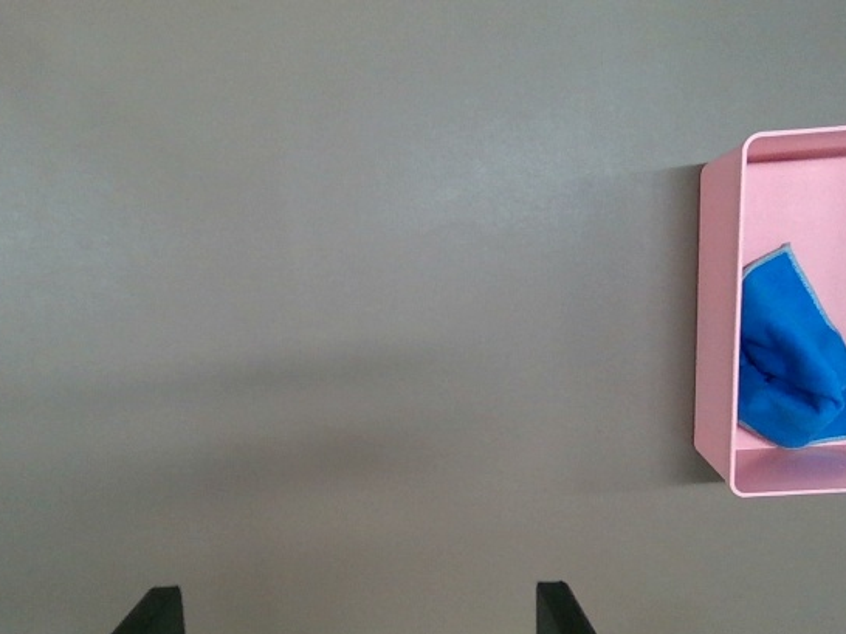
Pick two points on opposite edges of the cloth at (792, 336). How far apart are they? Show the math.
Real size ≈ 20.2 cm
Opposite edges: (785, 245), (801, 445)
Size in pixels = √((801 - 785)² + (445 - 245)²) = 201 px
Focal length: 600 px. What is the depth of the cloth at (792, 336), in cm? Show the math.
Depth = focal length × real size / size in pixels = 600 × 20.2 / 201 = 60.3 cm
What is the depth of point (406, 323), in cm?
64.0
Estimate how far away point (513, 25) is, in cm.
57.6
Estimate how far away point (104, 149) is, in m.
0.622
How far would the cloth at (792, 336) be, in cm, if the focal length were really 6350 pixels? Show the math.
Depth = focal length × real size / size in pixels = 6350 × 20.2 / 201 = 638.2 cm
